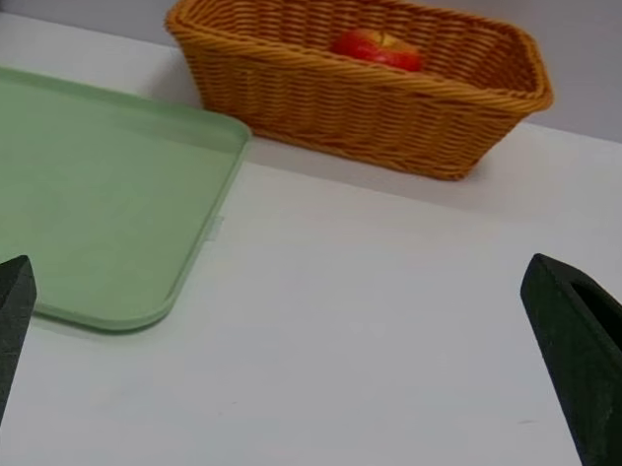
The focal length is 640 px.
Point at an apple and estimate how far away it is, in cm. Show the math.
Location: (376, 46)
Edges: (338, 38), (421, 59)
Apparent size = √((421 - 338)² + (59 - 38)²) = 86 px
Physical size ≈ 6.8 cm
Depth = focal length × physical size / apparent size = 640 × 6.8 / 86 = 50.6 cm
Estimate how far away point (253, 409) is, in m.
0.318
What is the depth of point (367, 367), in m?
0.348
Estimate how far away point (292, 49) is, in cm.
45.7
